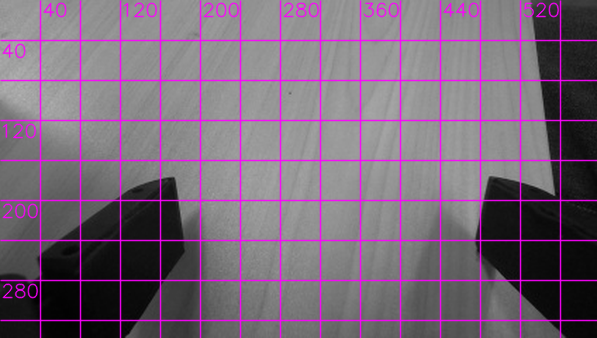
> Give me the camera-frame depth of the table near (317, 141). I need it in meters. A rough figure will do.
0.11 meters.
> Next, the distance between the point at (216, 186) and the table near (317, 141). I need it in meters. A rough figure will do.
0.04 meters.
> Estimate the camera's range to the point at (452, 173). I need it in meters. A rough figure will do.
0.11 meters.
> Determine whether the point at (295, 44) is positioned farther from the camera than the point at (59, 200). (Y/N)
Y.
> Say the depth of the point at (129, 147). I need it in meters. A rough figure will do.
0.11 meters.
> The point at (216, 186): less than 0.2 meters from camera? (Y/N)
Y.
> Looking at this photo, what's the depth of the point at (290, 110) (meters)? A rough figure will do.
0.12 meters.
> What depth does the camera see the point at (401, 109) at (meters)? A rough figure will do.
0.12 meters.
